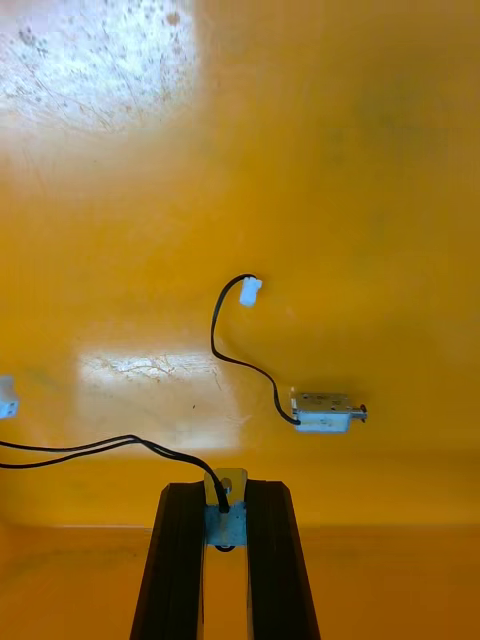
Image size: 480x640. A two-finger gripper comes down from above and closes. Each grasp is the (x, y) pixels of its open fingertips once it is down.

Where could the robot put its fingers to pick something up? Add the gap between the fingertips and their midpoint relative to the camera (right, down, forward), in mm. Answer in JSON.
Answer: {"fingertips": [[317, 440], [326, 376]], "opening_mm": 33, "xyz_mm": [36, 40, 156]}

